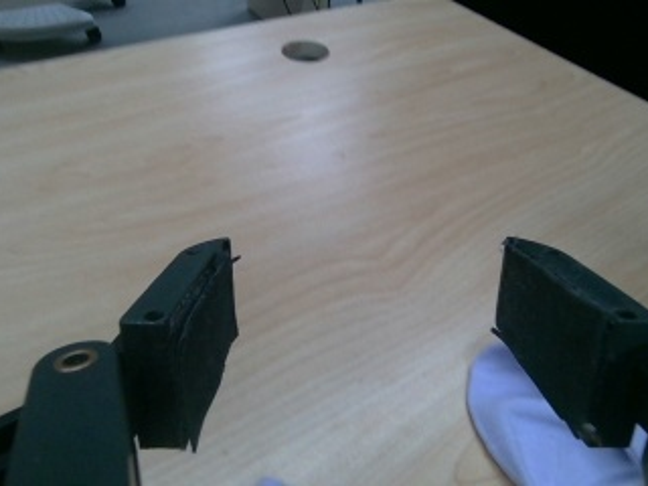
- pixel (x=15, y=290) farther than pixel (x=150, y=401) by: 17.2 centimeters.
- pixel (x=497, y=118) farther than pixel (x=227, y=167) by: 6.5 centimeters.
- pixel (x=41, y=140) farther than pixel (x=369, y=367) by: 10.7 centimeters.
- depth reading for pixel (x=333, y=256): 27.0 centimeters.
